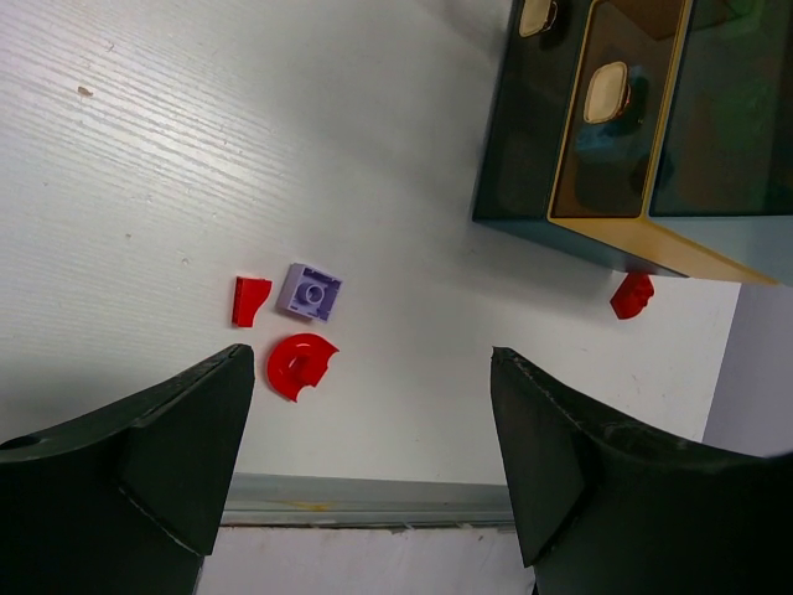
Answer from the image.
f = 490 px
### Are the parallel jaws to the right of the purple lego at [309, 293]?
yep

### are the fingers sitting to the left of the round red lego at [299, 363]?
nope

### Which way along the left-right axis of the frame is the hand from the small red lego at [249, 299]?
right

### Advancing 200 mm: do the gripper fingertips pass the round red lego at [299, 363]?
yep

